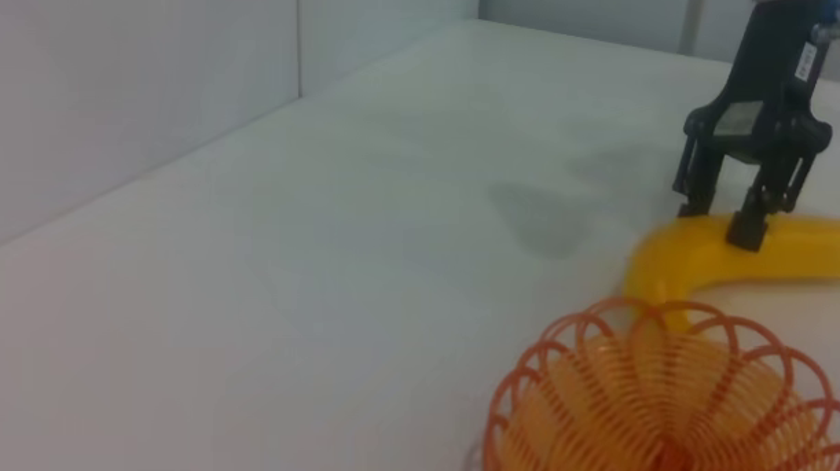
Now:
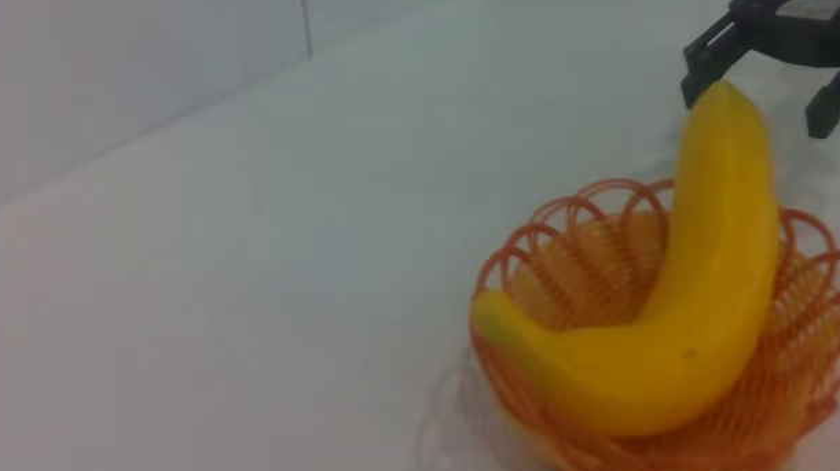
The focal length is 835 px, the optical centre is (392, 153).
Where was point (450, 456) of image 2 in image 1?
out of view
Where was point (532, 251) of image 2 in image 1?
[541, 369]
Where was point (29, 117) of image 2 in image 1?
[27, 158]
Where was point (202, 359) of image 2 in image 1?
[205, 447]
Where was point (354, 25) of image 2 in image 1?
[347, 64]
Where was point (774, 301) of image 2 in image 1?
[767, 437]
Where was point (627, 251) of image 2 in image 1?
[629, 370]
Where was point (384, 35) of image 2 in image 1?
[375, 75]
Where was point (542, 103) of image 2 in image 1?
[534, 173]
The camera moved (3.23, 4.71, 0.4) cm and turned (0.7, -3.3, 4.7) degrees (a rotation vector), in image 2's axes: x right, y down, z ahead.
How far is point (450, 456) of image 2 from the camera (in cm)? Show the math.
In image 1: out of view, so can't triangulate
Estimated depth ≈ 29.6 cm
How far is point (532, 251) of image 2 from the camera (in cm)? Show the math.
In image 1: (541, 369)
Lens distortion: small
With the camera's turn undone = (541, 369) rotated by (-0.7, 3.3, -4.7) degrees = (610, 368)
Disparity in y = 368 − 251 = 117 px
Pixels from centre = 368 − 153 = 215 px
Depth = (focal length × move down − pixels from centre × move ahead) ÷ disparity = (835 × 4.71 − 215 × 0.4) ÷ 117 = (3932.85 − 86) ÷ 117 = 3846.85 ÷ 117 = 32.9 cm
